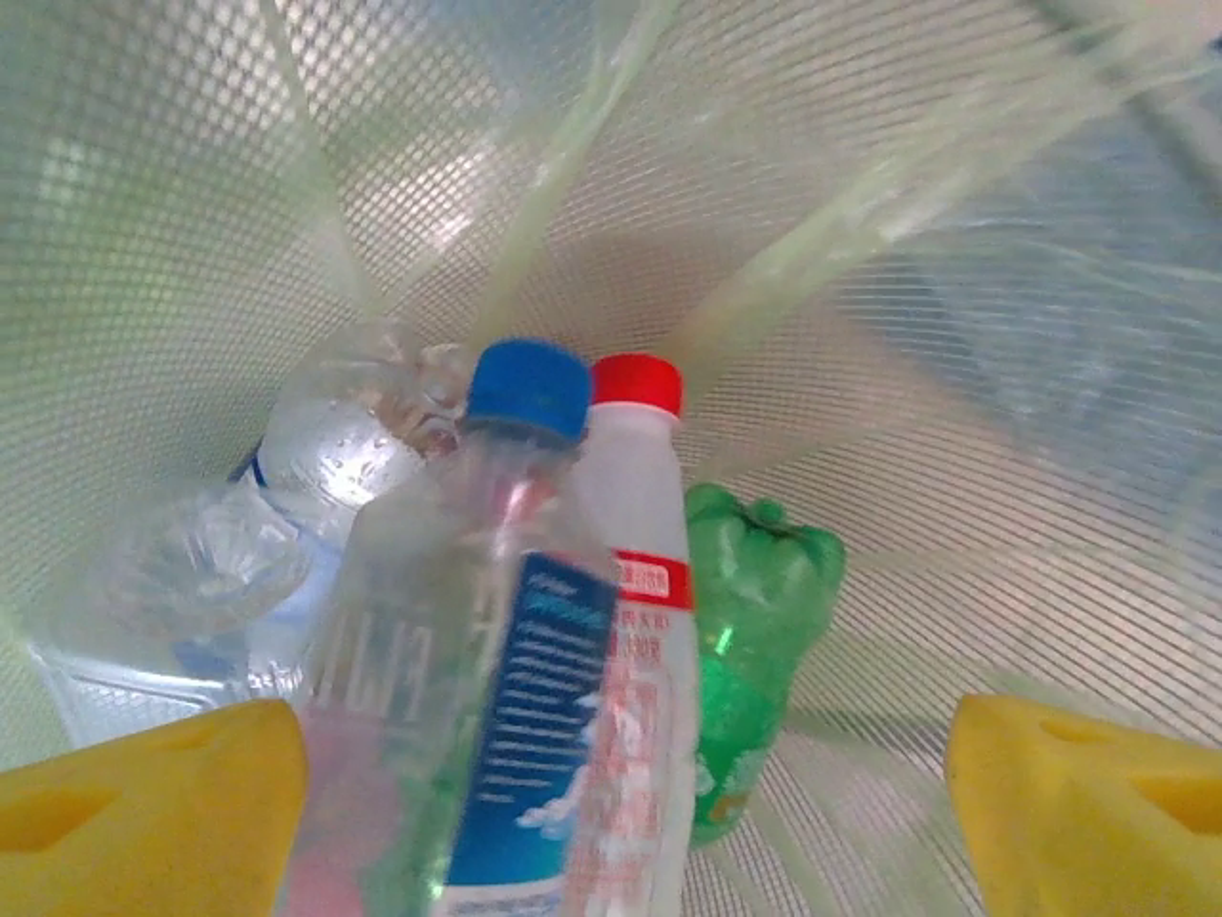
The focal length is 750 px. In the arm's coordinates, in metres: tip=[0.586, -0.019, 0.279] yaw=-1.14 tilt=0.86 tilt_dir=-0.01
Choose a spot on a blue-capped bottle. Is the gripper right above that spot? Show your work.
Blue-capped bottle: at (451, 707)
Where the gripper would land: (497, 725)
Gap right in the image ≈ -0.008 m
Gap up in the image ≈ 0.004 m
Image right, in the arm's axes = (cos(yaw), sin(yaw)) = (cos(-1.14), sin(-1.14)) = (0.418, -0.909)
Image up, in the arm's axes = (-sin(yaw), cos(yaw)) = (0.909, 0.418)
Move = gap right × image right + gap up × image up = -0.008 × (0.418, -0.909) + 0.004 × (0.909, 0.418) = (0.000, 0.009) m
New position = tip + move = (0.586, -0.019) + (0.000, 0.009) = (0.586, -0.010) m
Distance to move = √(0.000² + 0.009²) = 0.009 m
Lined up (within 0.02 m)? 0.009 < 0.02, so yes
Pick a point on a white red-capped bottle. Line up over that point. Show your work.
White red-capped bottle: at (634, 822)
Where the gripper would land: (497, 725)
Gap right in the image ≈ 0.041 m
Gap up in the image ≈ -0.022 m
Image right, in the arm's axes = (cos(yaw), sin(yaw)) = (cos(-1.14), sin(-1.14)) = (0.418, -0.909)
Image up, in the arm's axes = (-sin(yaw), cos(yaw)) = (0.909, 0.418)
Move = gap right × image right + gap up × image up = 0.041 × (0.418, -0.909) + (-0.022) × (0.909, 0.418) = (-0.003, -0.046) m
New position = tip + move = (0.586, -0.019) + (-0.003, -0.046) = (0.583, -0.065) m
Distance to move = √((-0.003)² + (-0.046)²) = 0.046 m
Already lined up (within 0.02 m)? 0.046 ≥ 0.02, so no
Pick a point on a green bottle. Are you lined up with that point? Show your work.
Green bottle: at (766, 572)
Where the gripper would land: (497, 725)
Gap right in the image ≈ 0.097 m
Gap up in the image ≈ 0.041 m
Image right, in the arm's axes = (cos(yaw), sin(yaw)) = (cos(-1.14), sin(-1.14)) = (0.418, -0.909)
Image up, in the arm's axes = (-sin(yaw), cos(yaw)) = (0.909, 0.418)
Move = gap right × image right + gap up × image up = 0.097 × (0.418, -0.909) + 0.041 × (0.909, 0.418) = (0.078, -0.071) m
New position = tip + move = (0.586, -0.019) + (0.078, -0.071) = (0.664, -0.090) m
Distance to move = √(0.078² + (-0.071)²) = 0.105 m
Lined up (within 0.02 m)? 0.105 ≥ 0.02, so no
